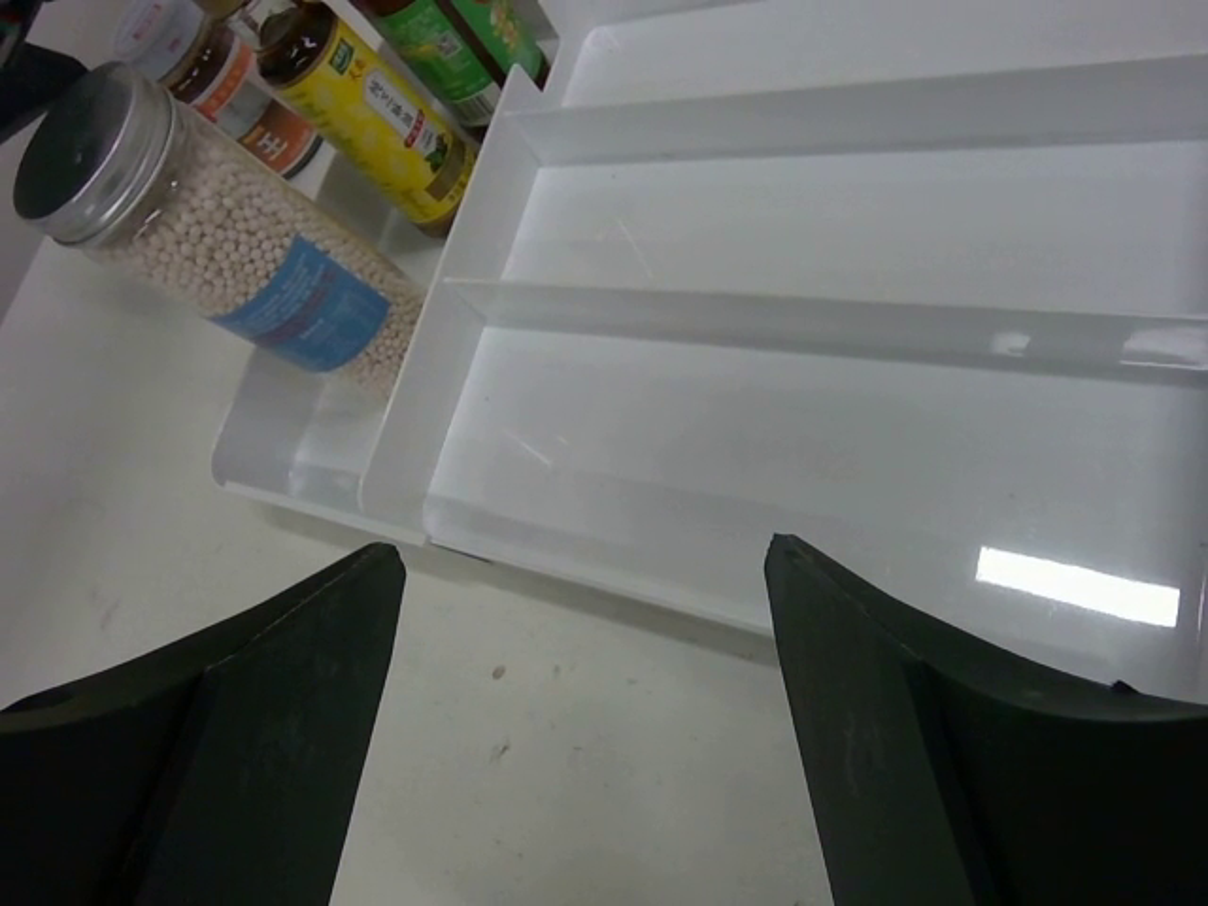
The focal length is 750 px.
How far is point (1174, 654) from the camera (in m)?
0.187
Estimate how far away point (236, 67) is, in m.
0.389
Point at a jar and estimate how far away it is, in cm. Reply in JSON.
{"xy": [127, 178], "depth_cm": 21.4}
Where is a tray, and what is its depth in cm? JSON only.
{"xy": [857, 231], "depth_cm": 26.2}
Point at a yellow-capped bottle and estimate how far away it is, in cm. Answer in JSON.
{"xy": [312, 57], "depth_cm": 26.7}
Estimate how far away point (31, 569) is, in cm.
43.8
